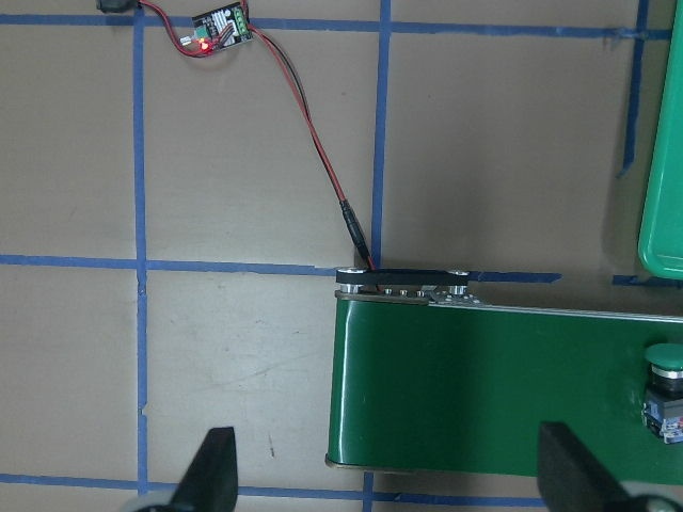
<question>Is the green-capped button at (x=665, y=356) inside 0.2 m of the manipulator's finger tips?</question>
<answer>Nope</answer>
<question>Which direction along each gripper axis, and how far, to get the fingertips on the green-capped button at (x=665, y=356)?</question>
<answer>0.263 m to the right / 0.058 m down / 0.264 m forward</answer>
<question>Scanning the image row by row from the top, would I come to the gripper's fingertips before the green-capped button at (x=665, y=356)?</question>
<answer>Nope</answer>
